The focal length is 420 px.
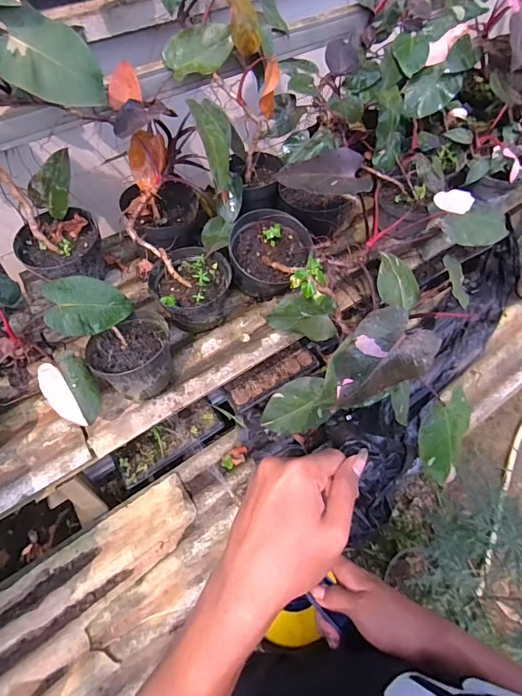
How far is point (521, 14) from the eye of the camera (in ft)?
3.28

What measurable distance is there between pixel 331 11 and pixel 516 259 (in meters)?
1.01

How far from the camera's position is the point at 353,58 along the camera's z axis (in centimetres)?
97.4

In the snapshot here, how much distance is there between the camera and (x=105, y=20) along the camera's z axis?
0.98m

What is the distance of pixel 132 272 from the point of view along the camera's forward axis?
1033 millimetres

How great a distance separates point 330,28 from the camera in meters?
1.04

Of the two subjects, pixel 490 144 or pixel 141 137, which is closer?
pixel 141 137

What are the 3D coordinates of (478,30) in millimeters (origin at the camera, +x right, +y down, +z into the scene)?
(631, -919, 1136)

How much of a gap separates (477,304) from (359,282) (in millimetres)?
554

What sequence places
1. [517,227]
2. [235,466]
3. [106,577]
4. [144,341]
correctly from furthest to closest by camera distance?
1. [517,227]
2. [235,466]
3. [106,577]
4. [144,341]

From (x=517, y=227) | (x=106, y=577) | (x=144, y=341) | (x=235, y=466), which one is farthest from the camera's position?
(x=517, y=227)

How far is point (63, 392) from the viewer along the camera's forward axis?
75.8 cm

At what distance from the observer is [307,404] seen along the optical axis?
95.6 centimetres

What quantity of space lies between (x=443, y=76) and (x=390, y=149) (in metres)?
0.27

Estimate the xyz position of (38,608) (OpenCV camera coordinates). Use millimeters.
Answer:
(-467, 531, 937)

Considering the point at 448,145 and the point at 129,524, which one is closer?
the point at 129,524

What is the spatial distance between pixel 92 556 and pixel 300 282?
2.520ft

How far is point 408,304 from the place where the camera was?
839 mm

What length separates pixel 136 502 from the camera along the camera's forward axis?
3.375 ft

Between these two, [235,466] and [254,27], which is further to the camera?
[235,466]

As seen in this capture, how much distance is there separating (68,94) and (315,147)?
0.62 metres

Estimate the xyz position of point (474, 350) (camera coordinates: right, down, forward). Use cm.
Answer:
(63.9, -0.4, 133.0)

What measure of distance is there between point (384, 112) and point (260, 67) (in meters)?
0.33
